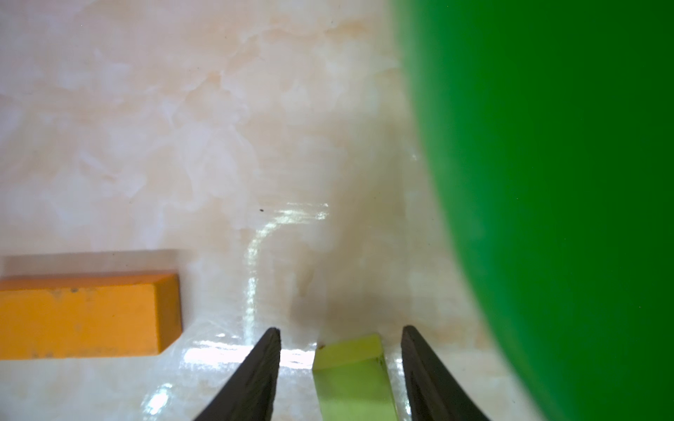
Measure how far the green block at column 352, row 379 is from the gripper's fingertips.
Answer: Something like 1.4 cm.
